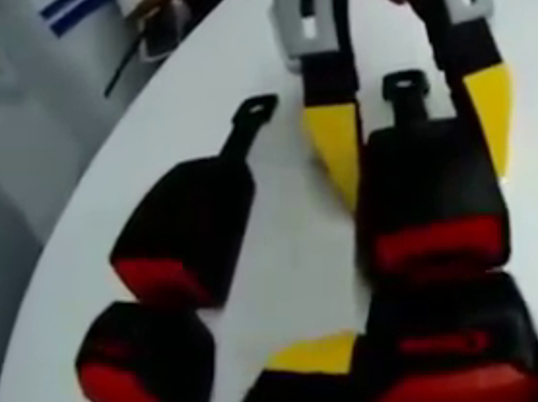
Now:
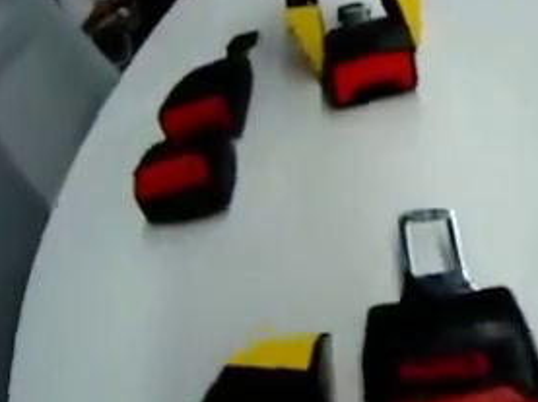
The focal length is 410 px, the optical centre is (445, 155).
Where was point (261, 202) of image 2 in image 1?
out of view
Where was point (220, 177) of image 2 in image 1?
[182, 400]
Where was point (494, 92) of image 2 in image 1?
out of view
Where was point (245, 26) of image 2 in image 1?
[267, 77]
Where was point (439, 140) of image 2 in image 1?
hidden
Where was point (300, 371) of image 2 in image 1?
on the gripper
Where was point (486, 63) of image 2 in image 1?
out of view
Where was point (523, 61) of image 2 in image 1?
out of view
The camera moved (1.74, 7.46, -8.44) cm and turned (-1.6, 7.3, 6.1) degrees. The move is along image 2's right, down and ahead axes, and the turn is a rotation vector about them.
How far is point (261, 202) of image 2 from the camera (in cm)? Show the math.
Same point in image 1: out of view, so can't triangulate
Depth by eye: about 18.0 cm
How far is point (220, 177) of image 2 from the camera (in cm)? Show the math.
Same point in image 1: (182, 400)
Lens distortion: too large to triangulate
Depth by eye: about 16.9 cm
